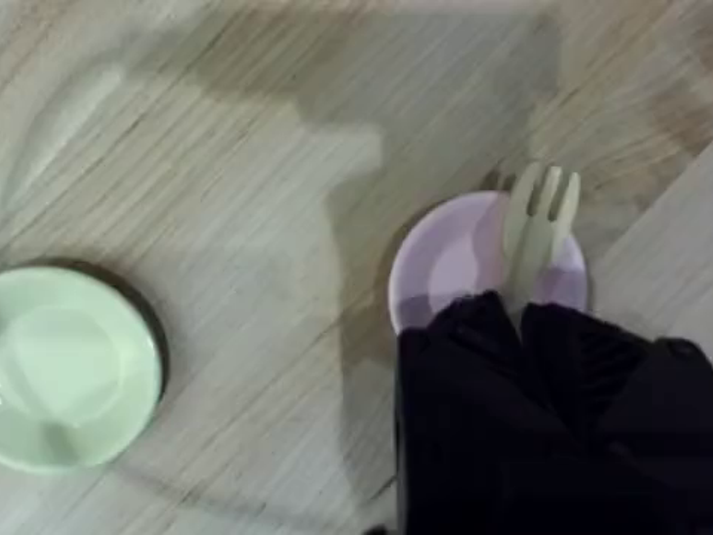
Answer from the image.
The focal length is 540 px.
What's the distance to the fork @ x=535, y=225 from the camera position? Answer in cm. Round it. Roughly 20 cm from the viewpoint.
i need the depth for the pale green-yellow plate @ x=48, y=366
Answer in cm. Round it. Its depth is about 21 cm.
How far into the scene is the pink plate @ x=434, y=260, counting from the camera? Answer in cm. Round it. Roughly 21 cm from the viewpoint.
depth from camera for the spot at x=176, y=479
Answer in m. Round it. Close to 0.22 m.
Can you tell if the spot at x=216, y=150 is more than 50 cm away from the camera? No
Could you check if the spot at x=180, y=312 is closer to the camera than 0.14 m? No
